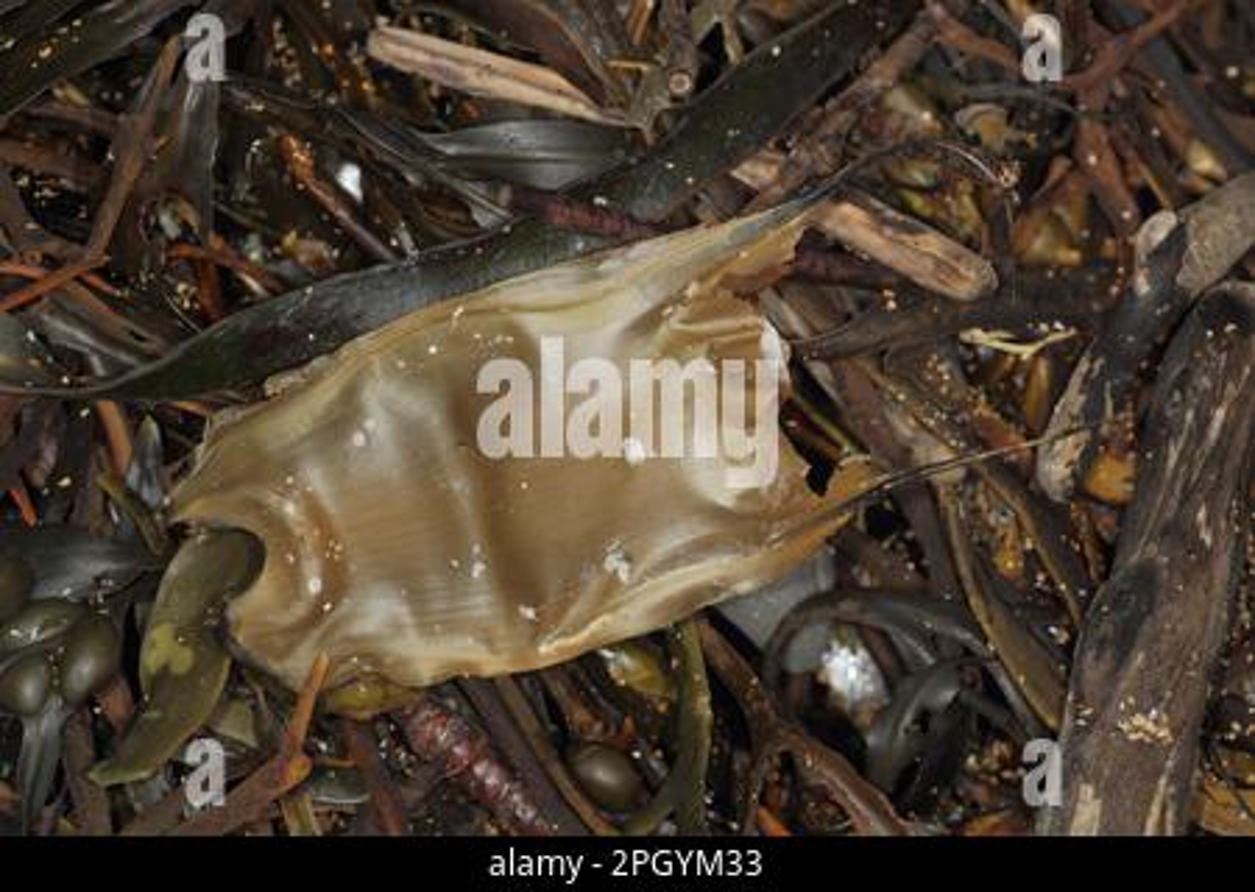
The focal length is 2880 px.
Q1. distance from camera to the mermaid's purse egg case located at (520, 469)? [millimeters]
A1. 360 mm

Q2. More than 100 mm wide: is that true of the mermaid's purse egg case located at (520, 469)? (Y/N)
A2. N

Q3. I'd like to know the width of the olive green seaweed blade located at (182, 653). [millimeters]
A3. 11 mm

